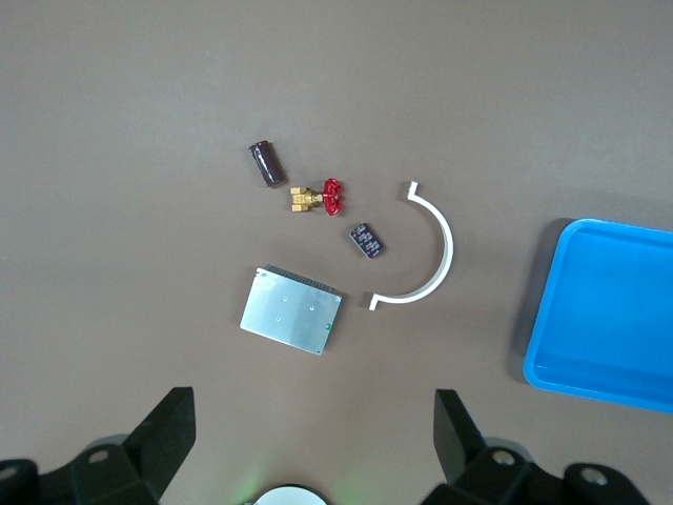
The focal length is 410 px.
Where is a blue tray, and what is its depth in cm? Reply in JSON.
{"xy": [630, 263], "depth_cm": 59.9}
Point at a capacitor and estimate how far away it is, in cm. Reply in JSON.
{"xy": [267, 164], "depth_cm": 57.6}
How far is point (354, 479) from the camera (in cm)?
68.8
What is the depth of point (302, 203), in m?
0.585
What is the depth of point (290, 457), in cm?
68.6
